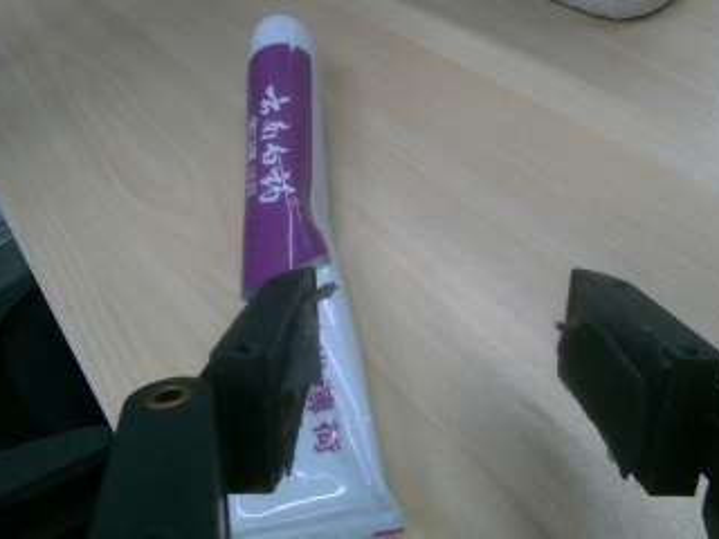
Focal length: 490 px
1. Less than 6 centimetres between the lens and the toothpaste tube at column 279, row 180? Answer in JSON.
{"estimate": false}
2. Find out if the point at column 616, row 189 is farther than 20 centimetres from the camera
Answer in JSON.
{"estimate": false}
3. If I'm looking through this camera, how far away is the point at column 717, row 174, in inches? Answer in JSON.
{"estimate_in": 6}
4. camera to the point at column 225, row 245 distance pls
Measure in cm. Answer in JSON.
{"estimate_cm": 19}
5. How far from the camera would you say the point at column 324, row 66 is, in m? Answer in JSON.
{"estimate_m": 0.24}
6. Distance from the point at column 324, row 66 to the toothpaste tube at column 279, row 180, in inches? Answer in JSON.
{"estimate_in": 4}
